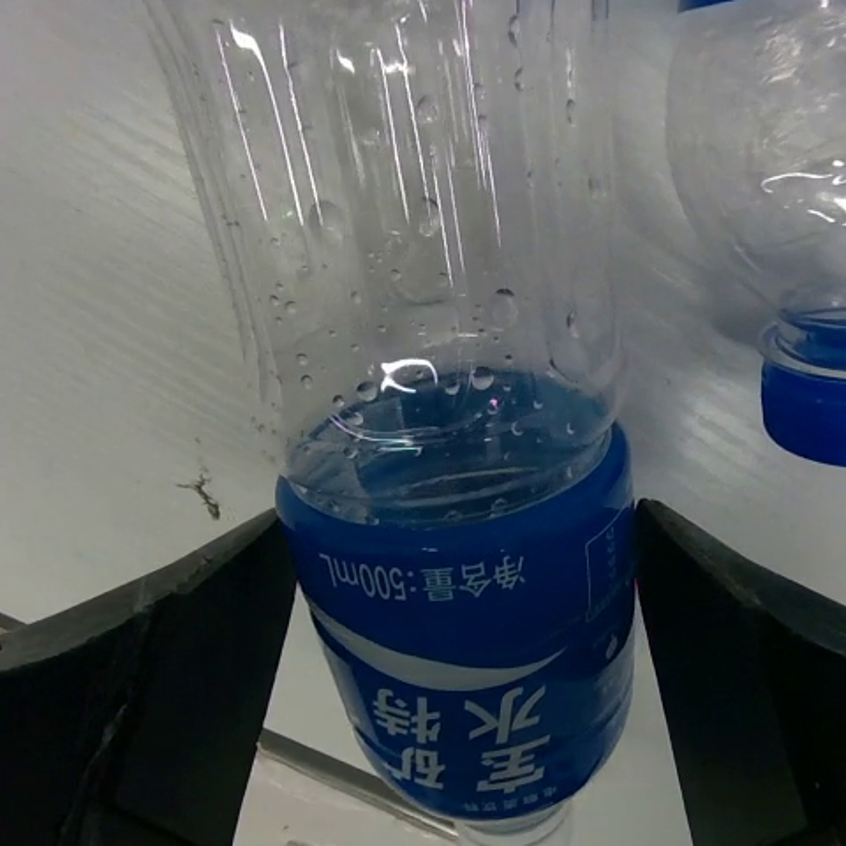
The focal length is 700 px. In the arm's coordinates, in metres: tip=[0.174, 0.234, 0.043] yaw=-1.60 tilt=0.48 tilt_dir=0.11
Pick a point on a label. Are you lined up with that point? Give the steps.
Label: pixel (476, 642)
Where the gripper would land: (465, 518)
Gap right in the image: about 0.006 m
Gap up in the image: about 0.003 m
Image right, in the arm's axes = (cos(yaw), sin(yaw)) = (cos(-1.60), sin(-1.60)) = (-0.029, -1.000)
Image up, in the arm's axes = (-sin(yaw), cos(yaw)) = (1.000, -0.029)
Move = gap right * image right + gap up * image up = 0.006 * (-0.029, -1.000) + 0.003 * (1.000, -0.029) = (0.003, -0.006) m
Goal = tip + move = (0.174, 0.234) + (0.003, -0.006) = (0.177, 0.228) m
Length of the move = sqrt(0.003^2 + (-0.006)^2) = 0.007 m
Lined up (within 0.02 m)? 0.007 < 0.02, so yes
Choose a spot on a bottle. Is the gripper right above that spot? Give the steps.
Bottle: pixel (399, 157)
Where the gripper would land: (465, 518)
Gap right in the image: about -0.012 m
Gap up in the image: about 0.072 m
Image right, in the arm's axes = (cos(yaw), sin(yaw)) = (cos(-1.60), sin(-1.60)) = (-0.029, -1.000)
Image up, in the arm's axes = (-sin(yaw), cos(yaw)) = (1.000, -0.029)
Move = gap right * image right + gap up * image up = -0.012 * (-0.029, -1.000) + 0.072 * (1.000, -0.029) = (0.072, 0.010) m
Goal = tip + move = (0.174, 0.234) + (0.072, 0.010) = (0.246, 0.244) m
Length of the move = sqrt(0.072^2 + 0.010^2) = 0.073 m
Lined up (within 0.02 m)? 0.073 >= 0.02, so no
